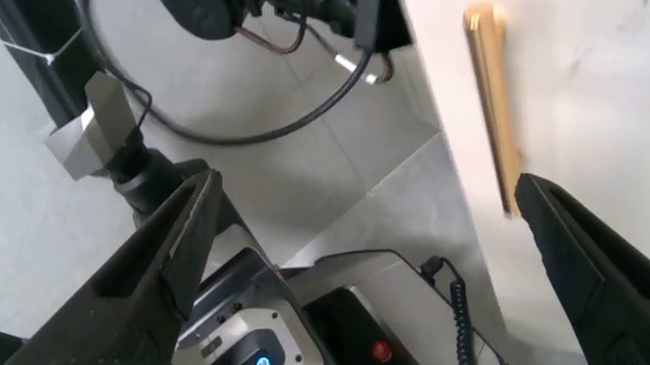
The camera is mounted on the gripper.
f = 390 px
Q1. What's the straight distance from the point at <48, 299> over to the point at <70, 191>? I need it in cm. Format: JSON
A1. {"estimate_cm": 26.3}

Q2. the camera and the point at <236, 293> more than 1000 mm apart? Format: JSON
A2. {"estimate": false}

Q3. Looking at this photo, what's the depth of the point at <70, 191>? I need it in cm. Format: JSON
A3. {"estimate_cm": 69.6}

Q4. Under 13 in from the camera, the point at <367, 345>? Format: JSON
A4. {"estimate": false}

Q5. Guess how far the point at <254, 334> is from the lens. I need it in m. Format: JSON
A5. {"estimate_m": 0.496}

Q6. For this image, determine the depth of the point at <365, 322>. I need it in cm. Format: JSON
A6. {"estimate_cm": 66.3}

